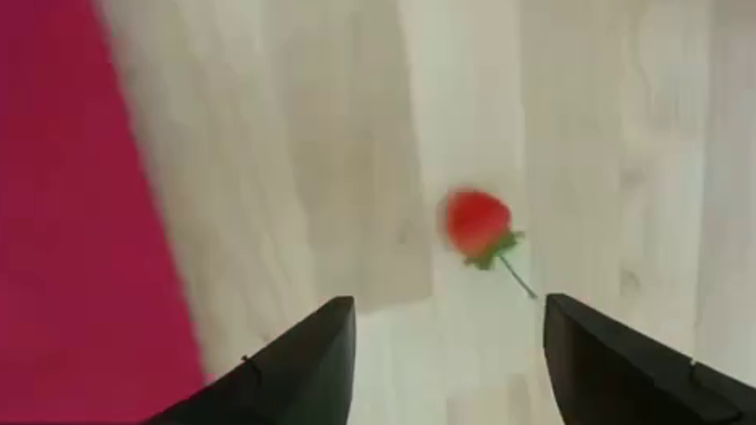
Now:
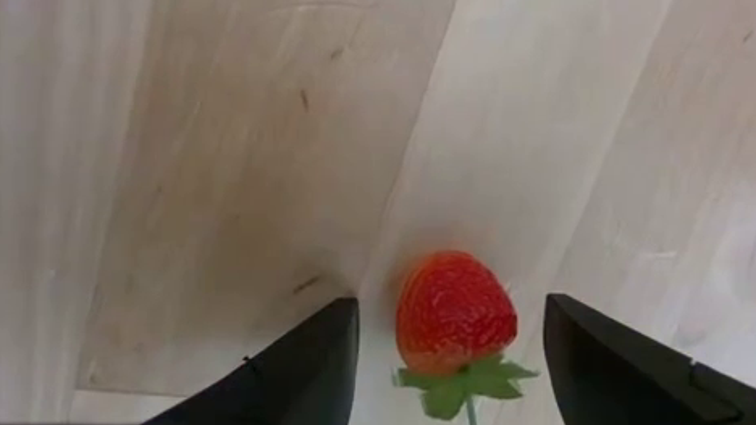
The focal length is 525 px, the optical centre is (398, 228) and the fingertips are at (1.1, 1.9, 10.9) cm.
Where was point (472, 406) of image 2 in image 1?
[504, 258]
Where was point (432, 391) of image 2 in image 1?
[479, 260]
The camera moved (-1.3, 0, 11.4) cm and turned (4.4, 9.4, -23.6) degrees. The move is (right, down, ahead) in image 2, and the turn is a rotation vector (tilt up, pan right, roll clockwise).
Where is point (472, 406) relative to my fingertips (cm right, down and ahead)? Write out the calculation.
In image 1: (504, 258)
Lens distortion: small
Without the rotation = (504, 258) rotated by (-4.4, -9.4, 23.6) degrees = (391, 319)
Disparity in y = 319 - 406 = -87 px
Pixels from centre = 319 - 228 = 91 px
Depth = (focal length * move down - pixels from centre * move ahead) / disparity = (525 * 0 - 91 * 11.4) / (-87) = (0 - 1037.4) / (-87) = -1037.4 / (-87) = 11.9 cm
Right of the camera = (x - centre x) * depth / focal length = (472 - 398) * 11.9 / 525 = 1.7 cm
Down from the camera = (y - centre y) * depth / focal length = (406 - 228) * 11.9 / 525 = 4.0 cm
From the fingertips = (right, down, depth) - fingertips = (1.7, 4.0, 11.9) - (1.1, 1.9, 10.9) = (0.6, 2.1, 1.0) cm
If I closed now, would that point be between the fingertips? no
